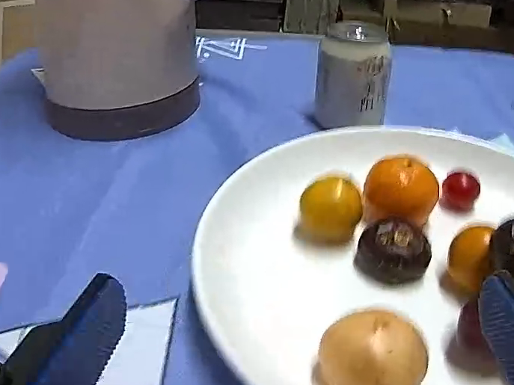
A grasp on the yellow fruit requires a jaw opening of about 3.6cm.
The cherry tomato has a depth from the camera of 29.2cm.
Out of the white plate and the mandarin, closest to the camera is the white plate.
